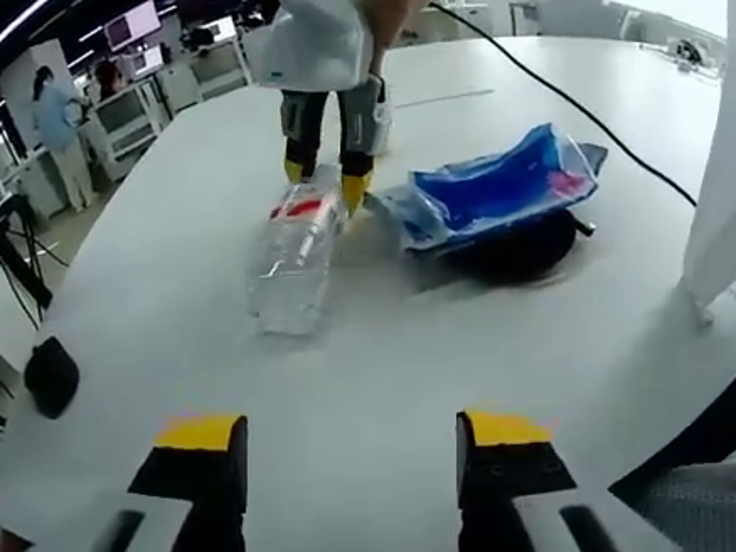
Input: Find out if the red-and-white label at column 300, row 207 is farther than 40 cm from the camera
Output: No.
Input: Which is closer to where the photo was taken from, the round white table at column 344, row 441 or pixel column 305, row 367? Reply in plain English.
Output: Weighing the round white table at column 344, row 441 against pixel column 305, row 367 for camera distance, the nearer is the round white table at column 344, row 441.
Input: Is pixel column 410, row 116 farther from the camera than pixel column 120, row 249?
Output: Yes.
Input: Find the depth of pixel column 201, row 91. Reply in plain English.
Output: In this image, the depth of pixel column 201, row 91 is roughly 230.3 cm.
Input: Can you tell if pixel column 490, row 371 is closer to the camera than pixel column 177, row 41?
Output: Yes.
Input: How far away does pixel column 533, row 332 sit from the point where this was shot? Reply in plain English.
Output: The z-distance from the camera to pixel column 533, row 332 is 21.2 cm.
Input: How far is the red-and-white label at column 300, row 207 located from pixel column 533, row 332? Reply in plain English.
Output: The Euclidean distance from the red-and-white label at column 300, row 207 to pixel column 533, row 332 measures 18.9 cm.
